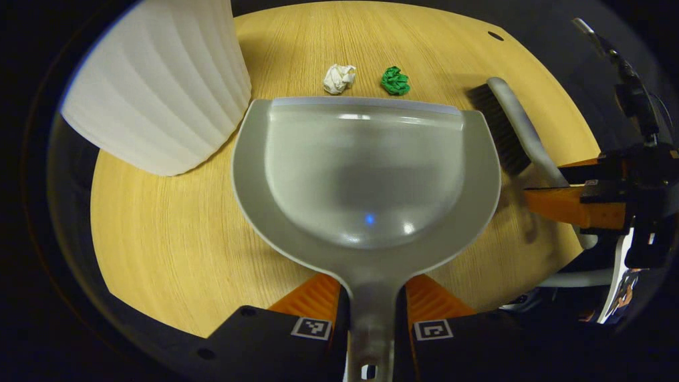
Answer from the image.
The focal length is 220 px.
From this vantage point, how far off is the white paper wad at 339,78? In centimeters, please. 19.4 centimeters
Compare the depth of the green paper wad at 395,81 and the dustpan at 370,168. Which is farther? the green paper wad
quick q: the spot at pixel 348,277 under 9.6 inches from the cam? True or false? true
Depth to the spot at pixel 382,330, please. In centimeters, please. 8.8 centimeters
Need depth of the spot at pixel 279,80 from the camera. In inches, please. 9.1 inches
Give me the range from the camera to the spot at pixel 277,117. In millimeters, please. 172 millimeters
